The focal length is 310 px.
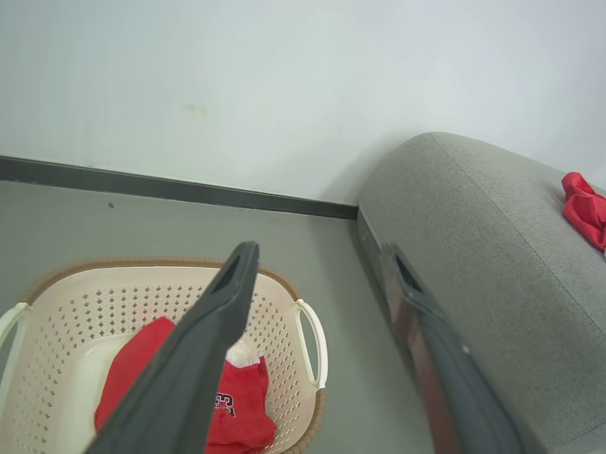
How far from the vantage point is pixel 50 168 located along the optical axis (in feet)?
1.686

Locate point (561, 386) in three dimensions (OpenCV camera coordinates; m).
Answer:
(0.300, 0.185, 0.318)

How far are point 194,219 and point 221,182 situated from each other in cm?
9.2

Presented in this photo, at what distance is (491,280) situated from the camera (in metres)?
0.399

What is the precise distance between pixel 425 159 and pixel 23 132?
25.45 inches

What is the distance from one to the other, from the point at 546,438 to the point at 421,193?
1.237 ft

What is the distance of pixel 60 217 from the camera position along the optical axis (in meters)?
0.500

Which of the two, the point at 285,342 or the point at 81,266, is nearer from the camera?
the point at 81,266

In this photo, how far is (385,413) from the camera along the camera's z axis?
0.479 metres

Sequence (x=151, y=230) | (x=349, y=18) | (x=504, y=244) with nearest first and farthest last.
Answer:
(x=504, y=244) < (x=349, y=18) < (x=151, y=230)

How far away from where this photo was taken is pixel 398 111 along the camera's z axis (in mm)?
596

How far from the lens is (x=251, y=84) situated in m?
0.500

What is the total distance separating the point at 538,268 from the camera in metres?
0.367

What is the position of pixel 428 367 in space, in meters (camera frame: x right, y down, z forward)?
(0.030, 0.034, 0.069)

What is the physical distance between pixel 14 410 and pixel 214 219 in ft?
1.392

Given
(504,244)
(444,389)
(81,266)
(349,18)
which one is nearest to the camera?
(444,389)

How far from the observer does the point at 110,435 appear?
0.050 meters

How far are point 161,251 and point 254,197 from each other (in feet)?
0.737

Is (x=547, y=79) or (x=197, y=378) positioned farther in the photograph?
(x=547, y=79)

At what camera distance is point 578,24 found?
1.738 feet

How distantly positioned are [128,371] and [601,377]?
1.749 feet

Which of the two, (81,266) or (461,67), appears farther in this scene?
(461,67)

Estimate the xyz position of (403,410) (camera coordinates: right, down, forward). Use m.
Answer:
(0.172, 0.315, 0.492)
